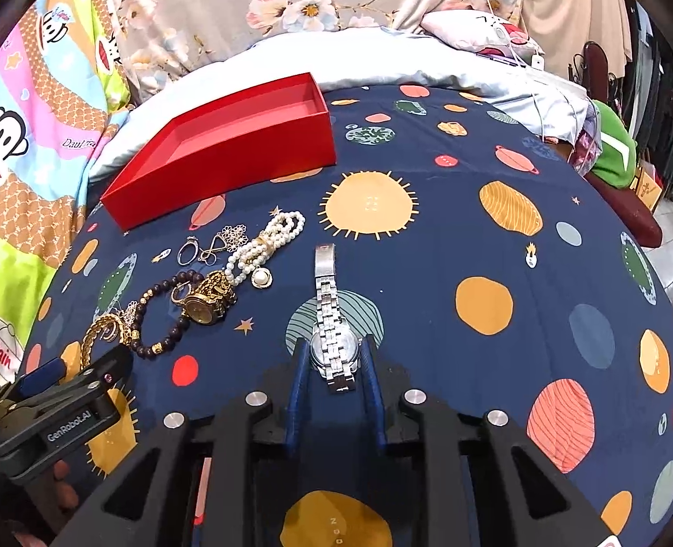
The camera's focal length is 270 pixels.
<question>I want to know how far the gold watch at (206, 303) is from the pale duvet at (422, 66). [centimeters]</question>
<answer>50.2cm</answer>
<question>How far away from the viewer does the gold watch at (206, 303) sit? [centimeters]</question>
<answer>14.0cm</answer>
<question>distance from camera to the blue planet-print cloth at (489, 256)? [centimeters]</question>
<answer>14.8cm</answer>
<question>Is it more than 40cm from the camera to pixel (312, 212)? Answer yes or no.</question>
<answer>no</answer>
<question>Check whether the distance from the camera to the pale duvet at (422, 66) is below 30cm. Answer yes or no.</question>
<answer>no</answer>
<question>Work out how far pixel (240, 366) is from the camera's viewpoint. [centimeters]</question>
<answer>13.1cm</answer>
